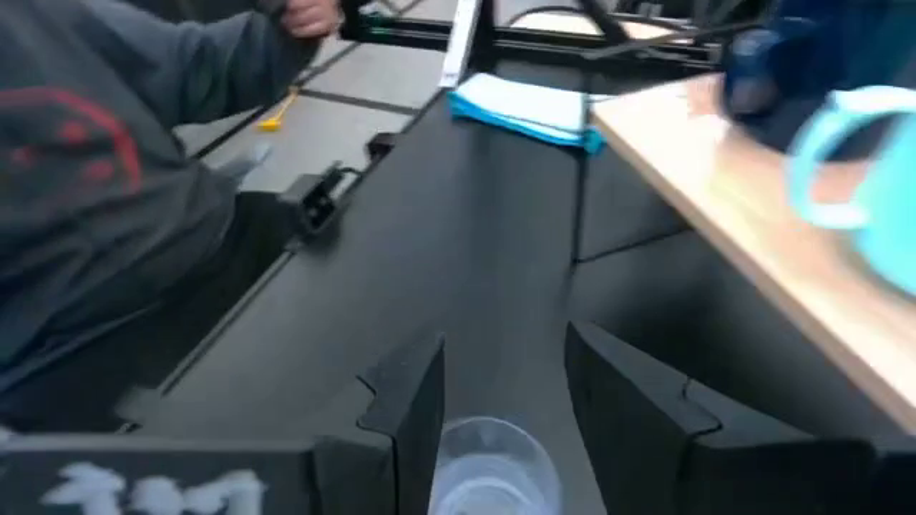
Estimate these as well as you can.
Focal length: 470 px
If the camera image were mistakenly flipped horizontally, would the handle seen at 856,106 appear to the left or right of the gripper? Answer: Left
Mirror this picture across its vertical midline: is the handle seen at 856,106 now right or left of centre? Answer: Left
